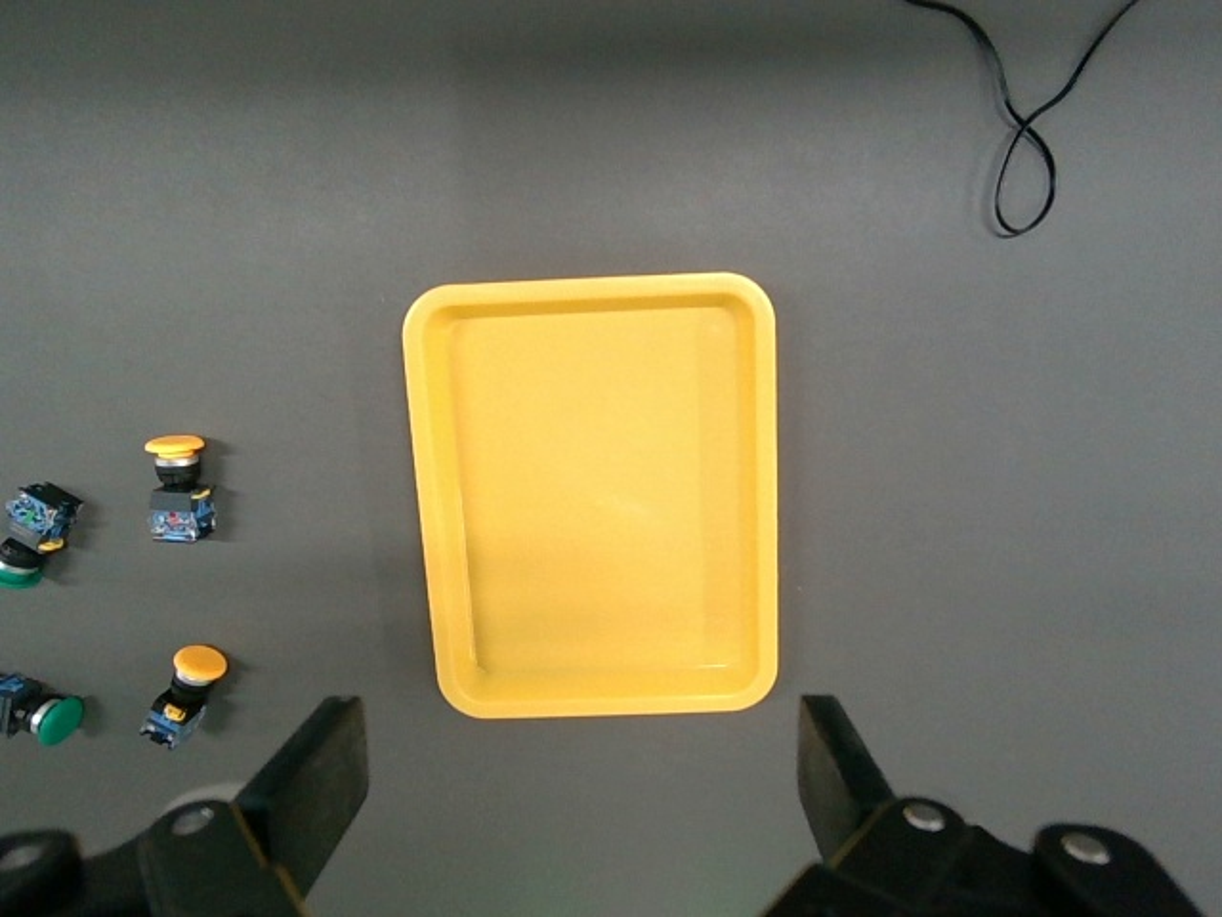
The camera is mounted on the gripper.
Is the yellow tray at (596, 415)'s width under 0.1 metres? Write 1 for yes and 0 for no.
0
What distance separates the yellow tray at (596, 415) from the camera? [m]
The estimated depth of the yellow tray at (596, 415) from the camera is 0.563 metres.
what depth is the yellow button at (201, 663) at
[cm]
The distance from the camera to the yellow button at (201, 663) is 59.4 centimetres.
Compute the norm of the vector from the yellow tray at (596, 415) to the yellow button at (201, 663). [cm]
As the crow flies, the yellow tray at (596, 415) to the yellow button at (201, 663) is 37.9 centimetres.
